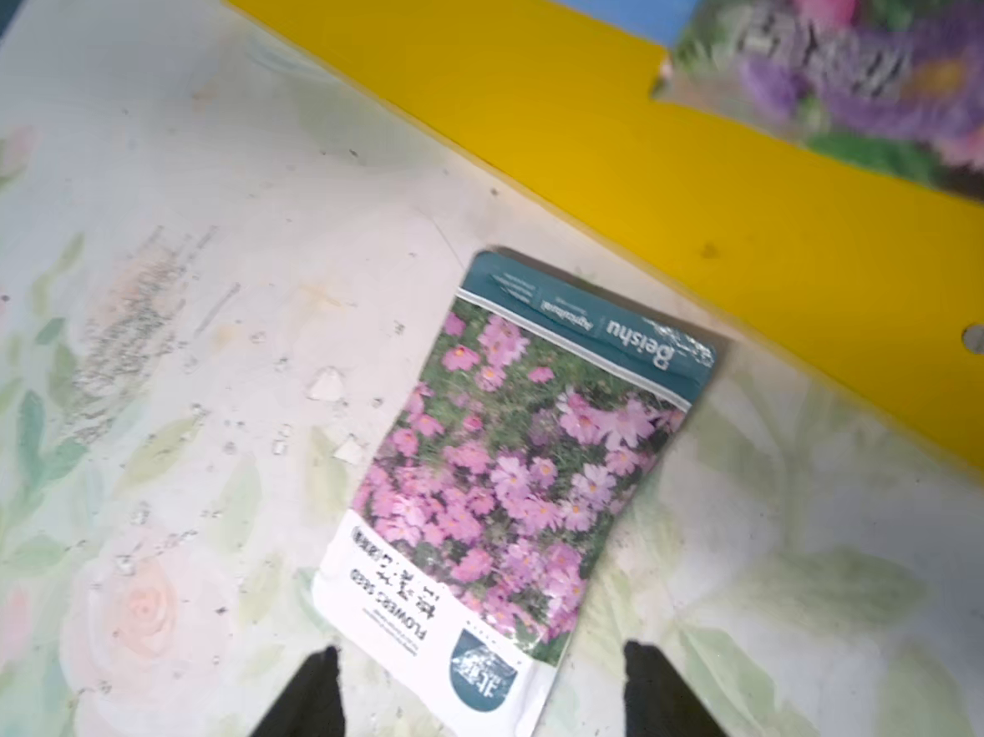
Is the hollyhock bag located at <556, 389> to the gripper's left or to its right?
Right
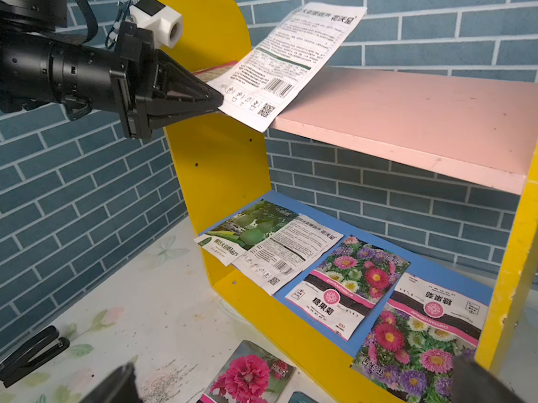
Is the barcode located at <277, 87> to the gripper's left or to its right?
Left
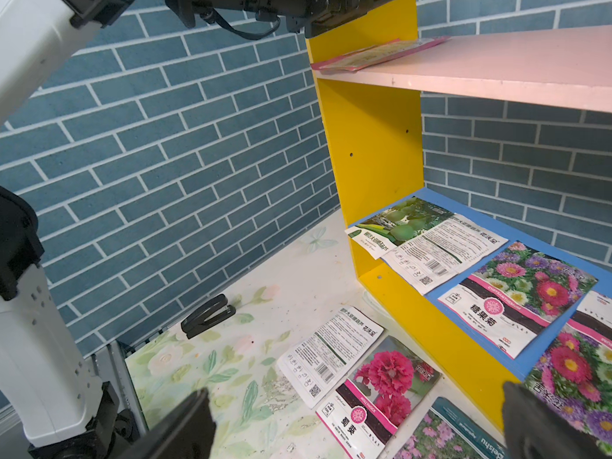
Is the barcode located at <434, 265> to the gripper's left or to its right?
Right
